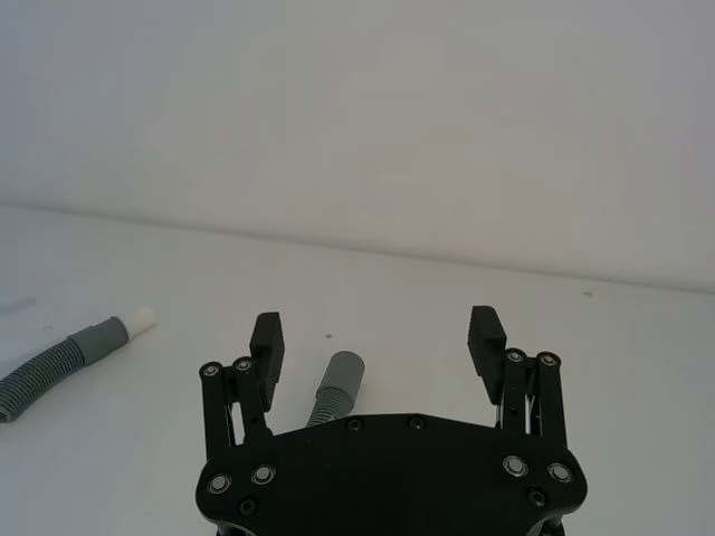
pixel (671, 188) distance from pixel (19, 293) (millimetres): 631
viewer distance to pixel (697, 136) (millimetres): 364
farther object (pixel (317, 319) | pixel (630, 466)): pixel (317, 319)
